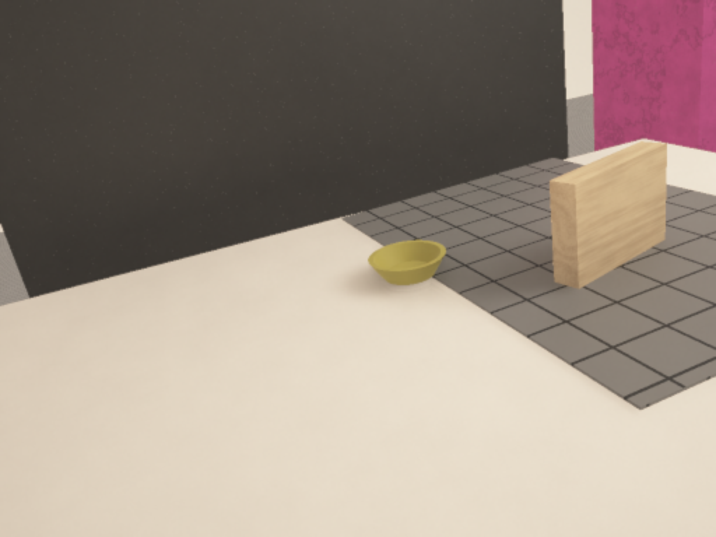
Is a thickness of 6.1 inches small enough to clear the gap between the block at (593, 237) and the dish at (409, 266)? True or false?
false
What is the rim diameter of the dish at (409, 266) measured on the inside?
2.5 inches
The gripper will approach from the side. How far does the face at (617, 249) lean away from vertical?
0°
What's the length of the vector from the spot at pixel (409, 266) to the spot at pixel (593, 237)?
6.8 inches
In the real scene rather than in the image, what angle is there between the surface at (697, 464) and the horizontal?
0°
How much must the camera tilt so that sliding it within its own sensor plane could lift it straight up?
22°
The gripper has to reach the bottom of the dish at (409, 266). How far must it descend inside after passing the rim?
0.6 inches
